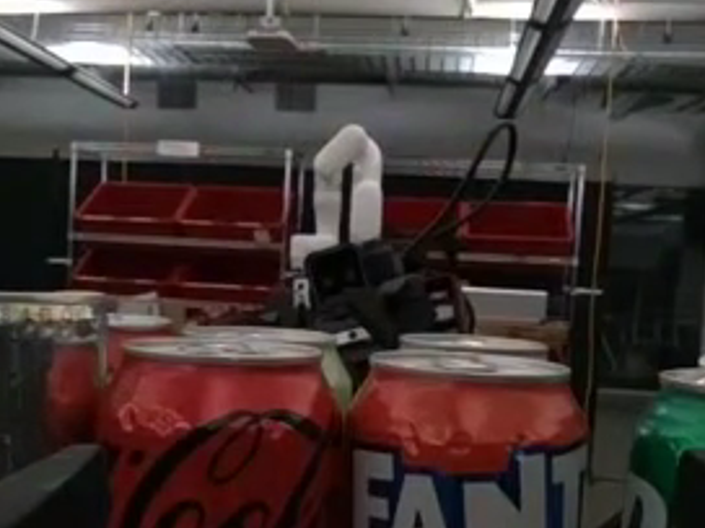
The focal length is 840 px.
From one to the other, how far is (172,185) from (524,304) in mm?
2353

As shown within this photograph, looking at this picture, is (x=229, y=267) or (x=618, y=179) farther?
(x=618, y=179)

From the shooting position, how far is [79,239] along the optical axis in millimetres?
4379

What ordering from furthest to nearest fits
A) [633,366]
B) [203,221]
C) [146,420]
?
[633,366] → [203,221] → [146,420]

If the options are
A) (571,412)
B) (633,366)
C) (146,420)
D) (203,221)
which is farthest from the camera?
(633,366)

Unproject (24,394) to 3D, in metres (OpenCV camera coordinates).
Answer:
(-0.081, 0.032, 0.203)

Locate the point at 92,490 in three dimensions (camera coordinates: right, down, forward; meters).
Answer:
(-0.031, 0.027, 0.096)

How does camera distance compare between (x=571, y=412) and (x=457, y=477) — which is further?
(x=571, y=412)

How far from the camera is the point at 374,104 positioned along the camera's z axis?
5030mm

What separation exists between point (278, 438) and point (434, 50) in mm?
4477

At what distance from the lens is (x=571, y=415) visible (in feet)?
0.716

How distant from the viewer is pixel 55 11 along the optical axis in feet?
14.793

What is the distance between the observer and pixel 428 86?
198.14 inches

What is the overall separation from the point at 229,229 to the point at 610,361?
2307 mm

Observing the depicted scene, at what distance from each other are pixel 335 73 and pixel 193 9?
936 mm

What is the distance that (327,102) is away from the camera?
504.9 cm

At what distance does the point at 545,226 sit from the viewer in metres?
4.584

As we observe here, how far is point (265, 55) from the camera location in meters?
4.845

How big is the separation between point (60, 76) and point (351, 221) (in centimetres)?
301.9

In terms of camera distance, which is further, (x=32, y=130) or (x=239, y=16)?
(x=32, y=130)

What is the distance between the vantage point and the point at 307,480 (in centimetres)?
20.6

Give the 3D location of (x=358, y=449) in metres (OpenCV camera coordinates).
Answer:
(0.002, 0.047, 0.211)

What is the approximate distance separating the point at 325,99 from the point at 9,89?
75.19 inches
